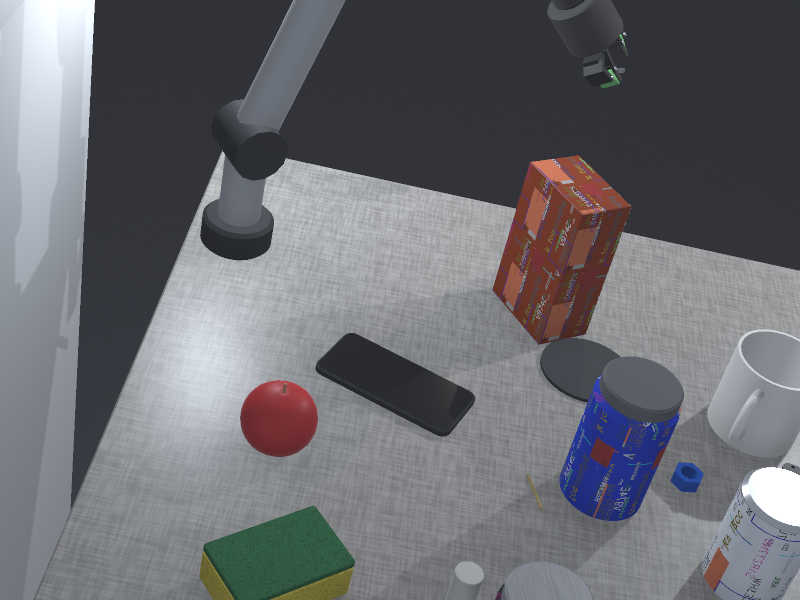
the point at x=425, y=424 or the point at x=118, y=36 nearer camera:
the point at x=425, y=424
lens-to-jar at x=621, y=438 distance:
110 cm
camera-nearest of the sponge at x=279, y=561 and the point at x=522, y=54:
the sponge at x=279, y=561
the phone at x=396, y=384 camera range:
124 cm
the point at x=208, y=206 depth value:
137 cm
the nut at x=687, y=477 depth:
123 cm
